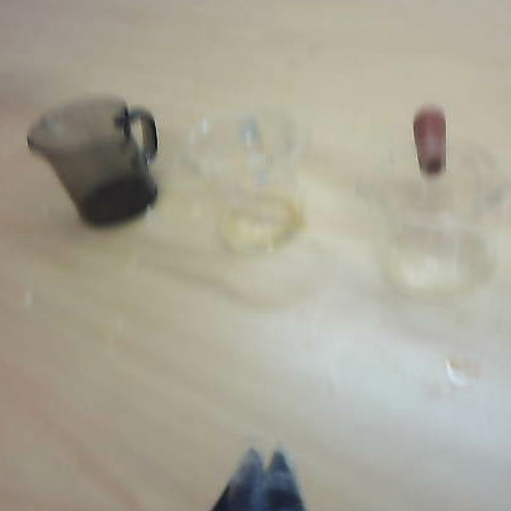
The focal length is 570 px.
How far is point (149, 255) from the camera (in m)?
0.336
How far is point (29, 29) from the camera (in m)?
0.615
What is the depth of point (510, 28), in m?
0.473
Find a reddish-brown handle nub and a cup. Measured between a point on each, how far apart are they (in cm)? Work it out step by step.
Reddish-brown handle nub: pixel (429, 121), depth ≈ 31.7 cm
Cup: pixel (101, 163), depth ≈ 32.5 cm
Difference in the image plane ≈ 18.7 cm
Depth difference = 32.5 - 31.7 = 0.8 cm
Total distance = sqrt(difference in the image plane^2 + depth difference^2) = sqrt(18.7^2 + 0.8^2) = 18.7 cm
